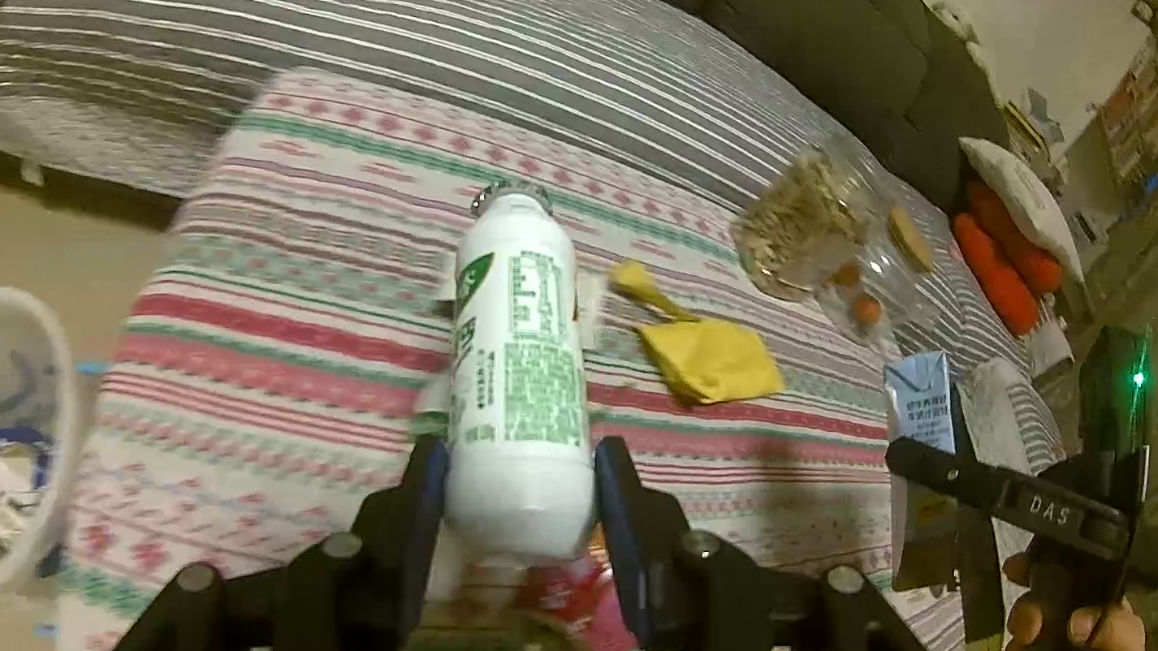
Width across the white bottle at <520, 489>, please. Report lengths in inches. 1.3 inches.
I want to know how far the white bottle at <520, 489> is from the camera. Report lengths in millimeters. 102 millimeters.
